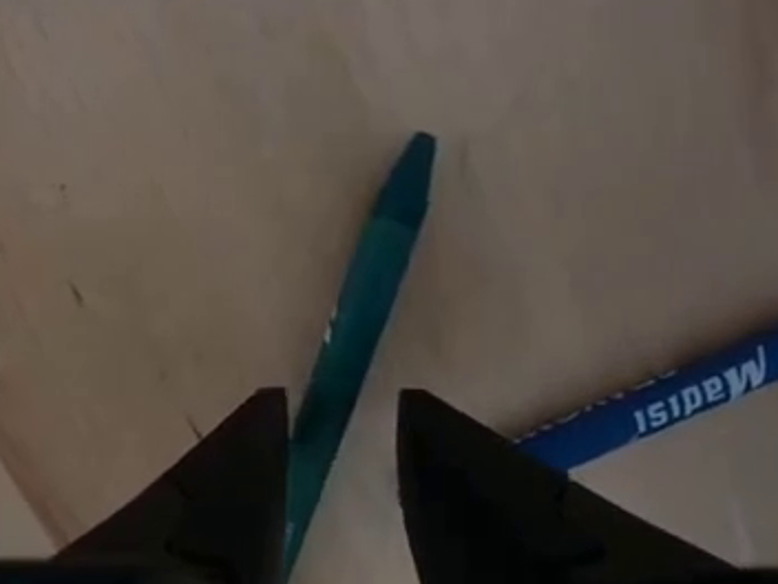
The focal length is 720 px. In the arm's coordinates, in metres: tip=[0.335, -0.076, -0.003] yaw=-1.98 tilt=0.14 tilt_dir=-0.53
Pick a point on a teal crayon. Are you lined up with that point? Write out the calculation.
Teal crayon: at (356, 332)
Where the gripper would land: (353, 419)
Offset right in the picture ~ 0.000 m
Offset up in the picture ~ 0.014 m
Picture right, in the arm's axes = (cos(yaw), sin(yaw)) = (cos(-1.98), sin(-1.98)) = (-0.398, -0.917)
Picture up, in the arm's axes = (-sin(yaw), cos(yaw)) = (0.917, -0.398)
Move = offset right * picture right + offset up * picture up = 0.000 * (-0.398, -0.917) + 0.014 * (0.917, -0.398) = (0.013, -0.006) m
Goal = tip + move = (0.335, -0.076) + (0.013, -0.006) = (0.348, -0.082) m
Length of the move = sqrt(0.013**2 + (-0.006)**2) = 0.014 m
Lined up (within 0.02 m)? 0.014 < 0.02, so yes
